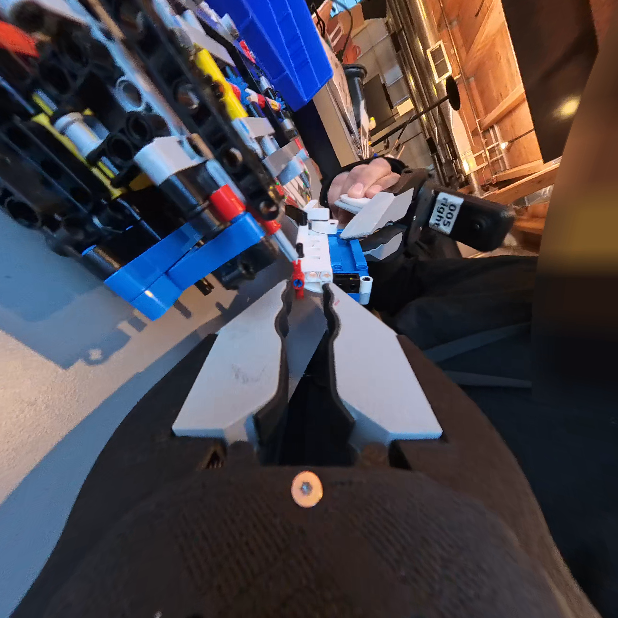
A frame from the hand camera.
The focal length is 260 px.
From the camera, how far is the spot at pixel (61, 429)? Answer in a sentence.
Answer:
The spot at pixel (61, 429) sits 78 mm from the camera.
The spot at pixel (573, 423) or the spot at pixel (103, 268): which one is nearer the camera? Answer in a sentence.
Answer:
Comparing how far the spot at pixel (573, 423) and the spot at pixel (103, 268) are from the camera, the nearer is the spot at pixel (103, 268).
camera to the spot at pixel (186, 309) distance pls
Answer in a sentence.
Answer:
The estimated depth of the spot at pixel (186, 309) from the camera is 133 mm.
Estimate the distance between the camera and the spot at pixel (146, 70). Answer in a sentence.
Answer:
Seen from the camera, the spot at pixel (146, 70) lies at a depth of 67 mm.
